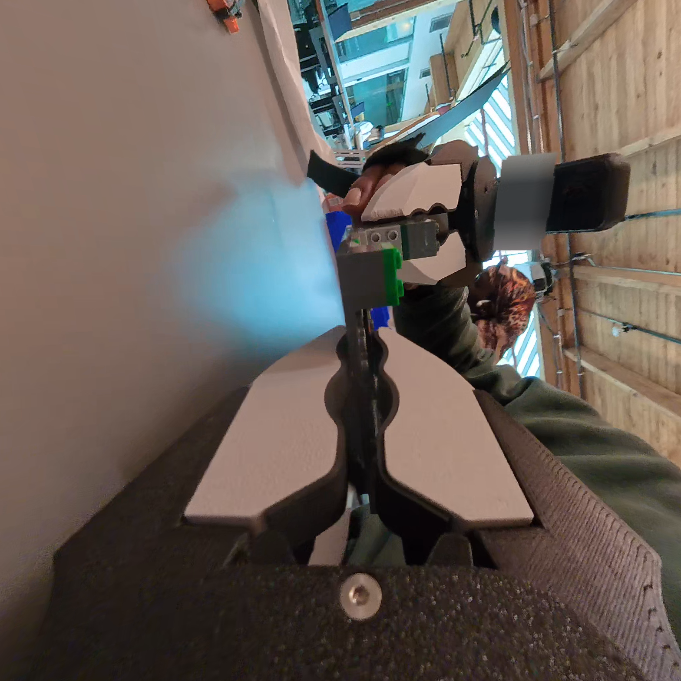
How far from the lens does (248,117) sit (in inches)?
13.02

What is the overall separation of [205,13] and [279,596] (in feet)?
1.248

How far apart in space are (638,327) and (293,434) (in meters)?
4.892

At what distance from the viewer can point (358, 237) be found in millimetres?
166

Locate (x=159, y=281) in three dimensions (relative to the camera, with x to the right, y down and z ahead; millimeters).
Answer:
(-72, -23, 148)

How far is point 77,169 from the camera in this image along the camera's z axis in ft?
0.404

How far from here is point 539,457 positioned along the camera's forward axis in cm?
7.2

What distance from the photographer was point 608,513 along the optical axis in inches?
2.36

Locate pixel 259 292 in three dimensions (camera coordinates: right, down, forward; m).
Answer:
(-0.055, -0.032, 0.251)

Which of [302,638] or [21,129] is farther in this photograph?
[21,129]

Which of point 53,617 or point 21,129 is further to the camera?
point 21,129

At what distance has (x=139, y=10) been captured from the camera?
189mm

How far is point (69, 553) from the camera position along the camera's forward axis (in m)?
0.087

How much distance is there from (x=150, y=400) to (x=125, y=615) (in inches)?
3.34

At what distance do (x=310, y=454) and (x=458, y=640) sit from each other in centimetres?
4.1

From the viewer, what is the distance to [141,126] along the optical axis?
0.540 ft

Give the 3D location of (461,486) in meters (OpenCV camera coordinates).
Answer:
(0.024, 0.029, 0.066)

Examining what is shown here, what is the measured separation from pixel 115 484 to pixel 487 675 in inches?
4.13

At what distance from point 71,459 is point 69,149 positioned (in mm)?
97

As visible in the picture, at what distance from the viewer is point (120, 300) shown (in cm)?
12.6
